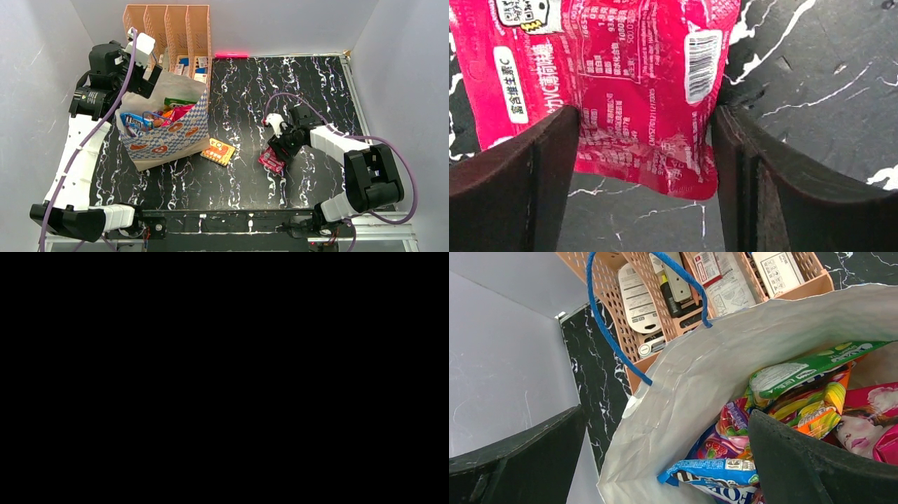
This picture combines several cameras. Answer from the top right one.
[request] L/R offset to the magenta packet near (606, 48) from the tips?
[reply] Left by 1.1 centimetres
